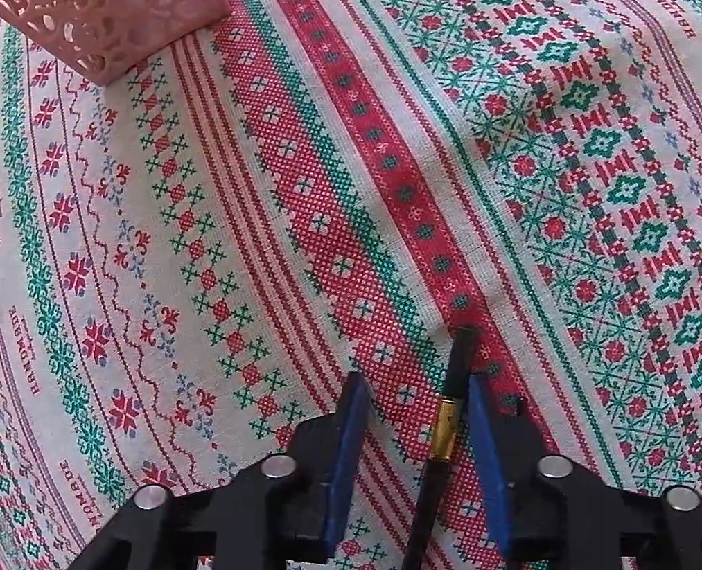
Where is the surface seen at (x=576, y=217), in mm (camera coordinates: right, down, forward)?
(69, -21, 118)

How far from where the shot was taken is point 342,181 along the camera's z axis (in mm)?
128

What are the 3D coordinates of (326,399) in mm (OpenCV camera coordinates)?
(-8, 35, 127)

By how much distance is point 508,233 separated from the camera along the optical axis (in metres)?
0.120

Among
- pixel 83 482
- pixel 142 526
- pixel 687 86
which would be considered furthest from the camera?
pixel 83 482

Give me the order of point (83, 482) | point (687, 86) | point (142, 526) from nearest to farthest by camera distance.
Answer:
point (142, 526) < point (687, 86) < point (83, 482)

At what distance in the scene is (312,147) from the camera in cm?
13.2

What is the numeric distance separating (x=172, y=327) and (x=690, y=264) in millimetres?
176

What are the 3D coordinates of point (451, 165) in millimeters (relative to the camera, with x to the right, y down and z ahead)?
(29, -36, 122)

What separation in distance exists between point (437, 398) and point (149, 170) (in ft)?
0.417

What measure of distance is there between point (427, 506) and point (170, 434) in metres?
0.089

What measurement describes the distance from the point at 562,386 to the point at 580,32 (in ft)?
0.402

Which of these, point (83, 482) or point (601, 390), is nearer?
point (601, 390)

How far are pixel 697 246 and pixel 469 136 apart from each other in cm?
8.7

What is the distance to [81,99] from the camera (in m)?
0.151

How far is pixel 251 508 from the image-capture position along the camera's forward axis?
2.71 inches

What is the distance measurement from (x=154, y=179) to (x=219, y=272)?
0.046 metres

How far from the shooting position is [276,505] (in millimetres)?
73

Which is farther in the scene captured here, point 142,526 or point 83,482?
point 83,482

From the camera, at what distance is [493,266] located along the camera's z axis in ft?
0.396

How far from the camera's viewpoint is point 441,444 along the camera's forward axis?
0.118 m

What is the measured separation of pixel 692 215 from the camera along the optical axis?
0.362 ft

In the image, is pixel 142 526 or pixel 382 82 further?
pixel 382 82
